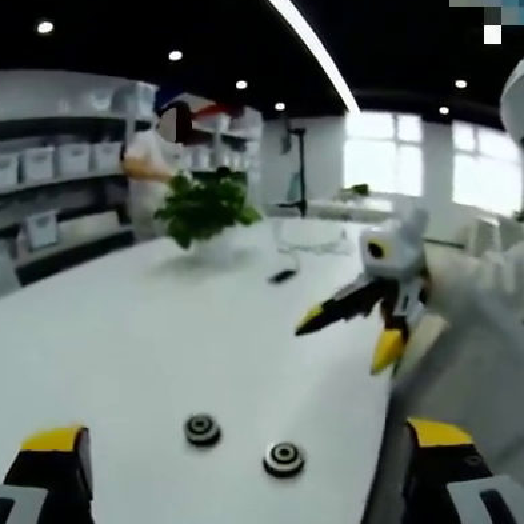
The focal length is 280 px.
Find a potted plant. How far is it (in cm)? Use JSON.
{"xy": [199, 212], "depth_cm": 85.8}
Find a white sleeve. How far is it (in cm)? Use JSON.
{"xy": [456, 272], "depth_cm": 29.6}
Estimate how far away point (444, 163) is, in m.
3.638
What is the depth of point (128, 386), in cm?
39.7
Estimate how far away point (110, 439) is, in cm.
29.7
